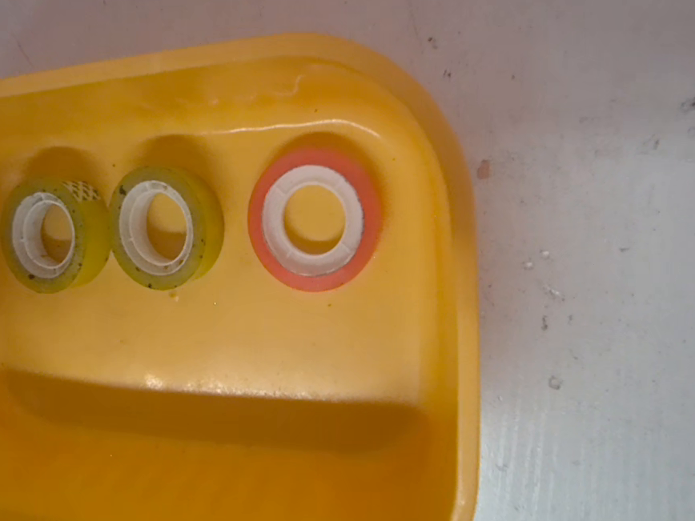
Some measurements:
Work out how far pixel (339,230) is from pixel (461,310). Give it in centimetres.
7.8

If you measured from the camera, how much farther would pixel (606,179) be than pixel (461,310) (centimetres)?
4.9

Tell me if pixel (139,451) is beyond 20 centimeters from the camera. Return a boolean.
True

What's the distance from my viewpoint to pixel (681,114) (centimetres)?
19.2

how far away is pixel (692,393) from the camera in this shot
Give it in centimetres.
20.5

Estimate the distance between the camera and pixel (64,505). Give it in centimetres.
21.0

